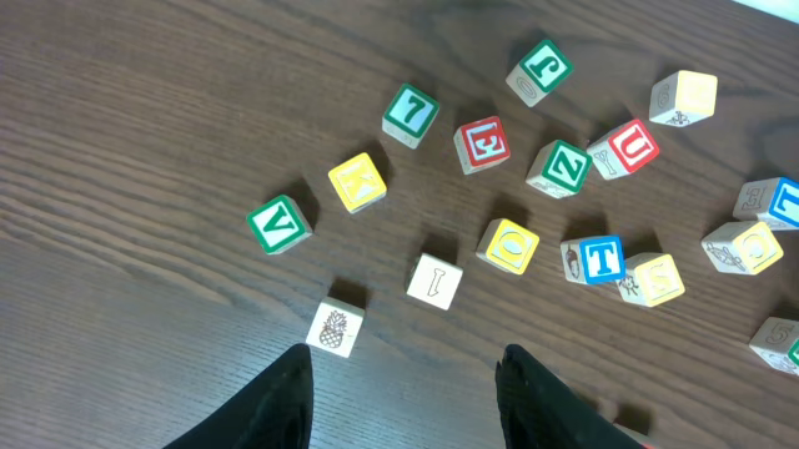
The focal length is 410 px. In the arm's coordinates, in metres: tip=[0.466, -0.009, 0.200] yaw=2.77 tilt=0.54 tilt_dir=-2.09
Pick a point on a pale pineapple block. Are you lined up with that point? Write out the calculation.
Pale pineapple block: at (337, 323)
Going straight down, the gripper lands at: (376, 292)
Offset right in the image ≈ -0.025 m
Offset up in the image ≈ -0.018 m
Image right, in the arm's axes = (cos(yaw), sin(yaw)) = (cos(2.77), sin(2.77)) = (-0.932, 0.363)
Image up, in the arm's axes = (-sin(yaw), cos(yaw)) = (-0.363, -0.932)
Move = offset right × image right + offset up × image up = -0.025 × (-0.932, 0.363) + (-0.018) × (-0.363, -0.932) = (0.030, 0.008) m
Goal = tip + move = (0.466, -0.009) + (0.030, 0.008) = (0.496, -0.001) m
Length of the move = √(0.030² + 0.008²) = 0.031 m
Lined up (within 0.02 m)? 0.031 ≥ 0.02, so no
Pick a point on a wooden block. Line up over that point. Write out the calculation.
Wooden block: at (412, 111)
Going straight down, the gripper lands at: (376, 292)
Offset right in the image ≈ 0.022 m
Offset up in the image ≈ 0.126 m
Image right, in the arm's axes = (cos(yaw), sin(yaw)) = (cos(2.77), sin(2.77)) = (-0.932, 0.363)
Image up, in the arm's axes = (-sin(yaw), cos(yaw)) = (-0.363, -0.932)
Move = offset right × image right + offset up × image up = 0.022 × (-0.932, 0.363) + 0.126 × (-0.363, -0.932) = (-0.066, -0.109) m
Goal = tip + move = (0.466, -0.009) + (-0.066, -0.109) = (0.400, -0.118) m
Length of the move = √((-0.066)² + (-0.109)²) = 0.127 m
Already lined up (within 0.02 m)? 0.127 ≥ 0.02, so no
